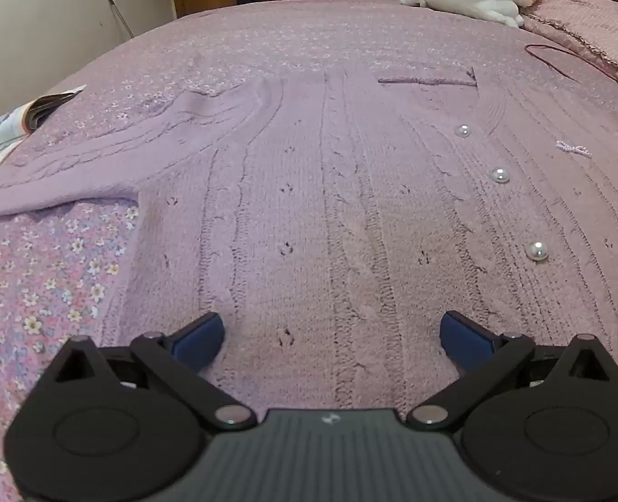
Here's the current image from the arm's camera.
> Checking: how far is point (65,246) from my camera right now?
Roughly 19.3 cm.
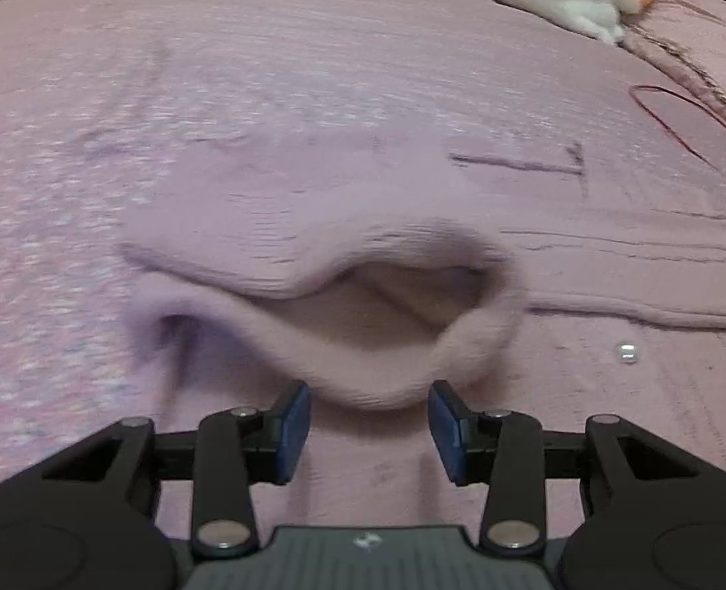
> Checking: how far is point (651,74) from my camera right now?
Roughly 73.9 cm.
